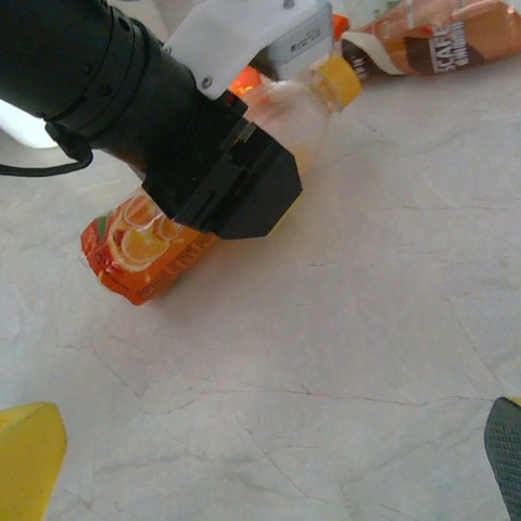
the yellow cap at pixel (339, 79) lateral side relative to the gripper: Right
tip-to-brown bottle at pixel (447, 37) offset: Right: 4.5 inches, then up: 3.2 inches, then forward: 9.5 inches
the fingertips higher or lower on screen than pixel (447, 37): Lower
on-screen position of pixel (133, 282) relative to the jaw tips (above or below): Above
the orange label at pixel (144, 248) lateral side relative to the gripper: Left
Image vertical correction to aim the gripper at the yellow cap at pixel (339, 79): Up
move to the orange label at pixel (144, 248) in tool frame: Left: 3.0 inches, then down: 1.3 inches, then forward: 6.5 inches
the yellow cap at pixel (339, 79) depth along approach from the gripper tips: 8.4 inches
